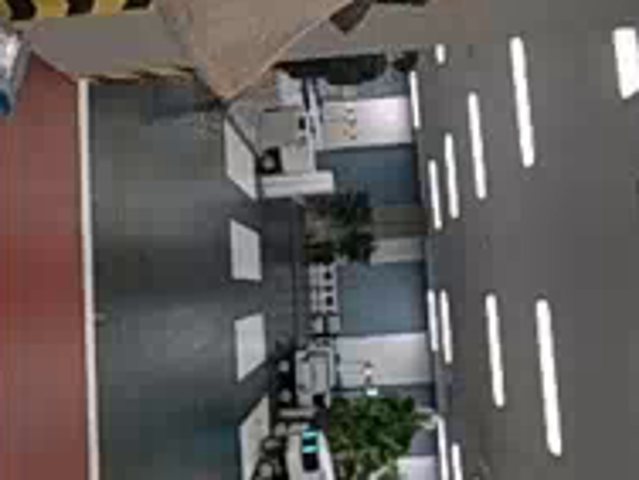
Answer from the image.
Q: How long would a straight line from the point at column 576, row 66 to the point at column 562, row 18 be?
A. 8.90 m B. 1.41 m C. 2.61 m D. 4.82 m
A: C.
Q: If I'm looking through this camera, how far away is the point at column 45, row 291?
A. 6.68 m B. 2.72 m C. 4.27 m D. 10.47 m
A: B.
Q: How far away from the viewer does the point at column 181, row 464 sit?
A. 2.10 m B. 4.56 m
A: B.
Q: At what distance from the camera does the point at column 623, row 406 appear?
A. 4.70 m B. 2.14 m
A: A.
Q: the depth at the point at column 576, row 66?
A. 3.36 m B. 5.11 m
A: B.
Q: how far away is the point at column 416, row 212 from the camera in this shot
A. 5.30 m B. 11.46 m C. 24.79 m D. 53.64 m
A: B.
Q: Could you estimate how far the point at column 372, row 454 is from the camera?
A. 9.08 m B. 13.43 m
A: A.
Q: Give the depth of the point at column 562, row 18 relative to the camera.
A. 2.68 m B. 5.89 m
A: A.
